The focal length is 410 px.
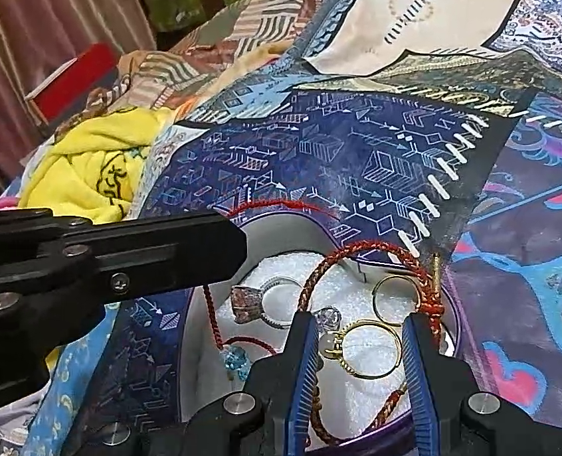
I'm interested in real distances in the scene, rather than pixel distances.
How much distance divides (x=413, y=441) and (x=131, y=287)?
0.11 m

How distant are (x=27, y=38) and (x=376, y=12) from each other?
160.7cm

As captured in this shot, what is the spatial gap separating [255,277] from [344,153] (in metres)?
0.08

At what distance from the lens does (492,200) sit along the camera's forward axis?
16.0cm

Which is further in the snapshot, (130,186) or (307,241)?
(130,186)

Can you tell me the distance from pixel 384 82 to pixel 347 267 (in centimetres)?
19.6

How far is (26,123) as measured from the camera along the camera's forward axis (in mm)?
1453

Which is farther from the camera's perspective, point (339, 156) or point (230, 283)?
point (339, 156)

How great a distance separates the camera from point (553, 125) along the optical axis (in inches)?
6.86

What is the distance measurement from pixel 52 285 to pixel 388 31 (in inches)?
17.31

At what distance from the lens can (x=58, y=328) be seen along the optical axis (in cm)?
7.1

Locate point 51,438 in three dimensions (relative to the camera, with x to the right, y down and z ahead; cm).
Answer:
(-15.2, 13.0, 20.5)

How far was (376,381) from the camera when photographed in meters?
0.13

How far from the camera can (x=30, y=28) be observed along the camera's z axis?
133.8 centimetres

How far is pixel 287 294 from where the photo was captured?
155mm

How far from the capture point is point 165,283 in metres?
0.10

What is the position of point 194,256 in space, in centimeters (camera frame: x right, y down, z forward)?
(-2.2, 0.7, 10.3)

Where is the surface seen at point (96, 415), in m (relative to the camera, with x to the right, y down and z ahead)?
(-0.099, 0.094, 0.181)

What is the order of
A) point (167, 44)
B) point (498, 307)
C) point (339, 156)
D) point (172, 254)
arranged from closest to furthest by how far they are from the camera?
point (172, 254) → point (498, 307) → point (339, 156) → point (167, 44)

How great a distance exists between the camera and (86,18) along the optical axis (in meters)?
1.46

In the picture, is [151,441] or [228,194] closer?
[151,441]

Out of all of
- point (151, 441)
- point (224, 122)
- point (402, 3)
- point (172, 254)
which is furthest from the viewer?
point (402, 3)

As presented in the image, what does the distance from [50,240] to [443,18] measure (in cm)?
45.6
